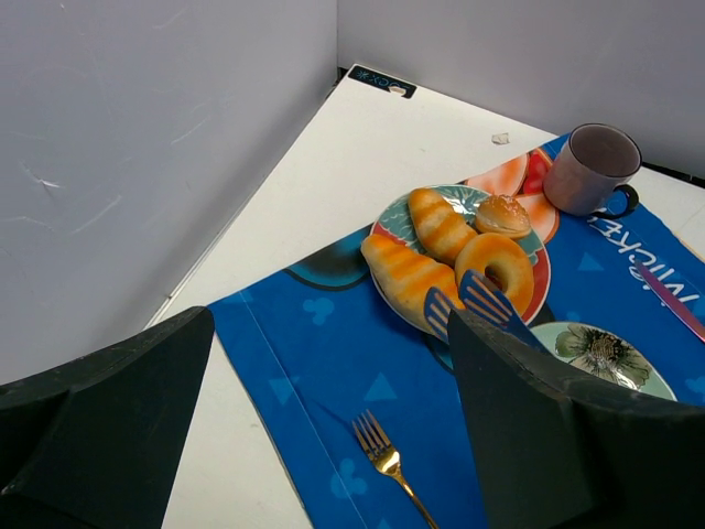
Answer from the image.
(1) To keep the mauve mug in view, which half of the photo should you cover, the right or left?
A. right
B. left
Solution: B
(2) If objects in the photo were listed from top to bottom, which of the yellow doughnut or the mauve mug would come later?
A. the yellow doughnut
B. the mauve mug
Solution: A
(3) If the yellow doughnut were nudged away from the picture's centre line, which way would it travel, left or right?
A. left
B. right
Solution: B
